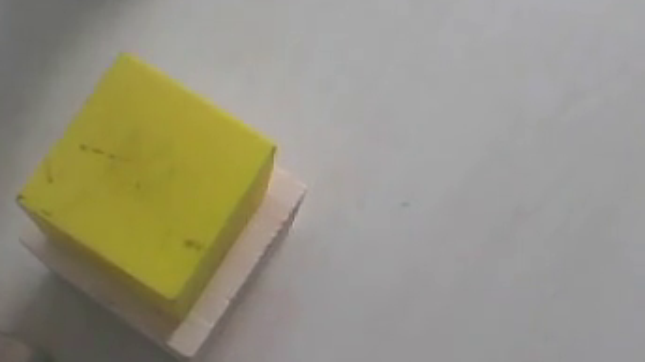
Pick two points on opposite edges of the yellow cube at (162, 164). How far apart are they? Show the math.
Physical size ≈ 6.0 cm
Edge pixels: (98, 261), (205, 100)
Apparent size = √((205 - 98)² + (261 - 100)²) = 193 px
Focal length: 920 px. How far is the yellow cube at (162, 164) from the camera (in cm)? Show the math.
Depth = focal length · physical size / apparent size = 920 · 6.0 / 193 = 28.6 cm
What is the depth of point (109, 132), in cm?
28.8
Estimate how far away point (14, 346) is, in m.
0.372
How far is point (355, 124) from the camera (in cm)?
44.0
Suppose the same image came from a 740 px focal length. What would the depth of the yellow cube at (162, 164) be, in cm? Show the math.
Depth = focal length · physical size / apparent size = 740 · 6.0 / 193 = 23.0 cm
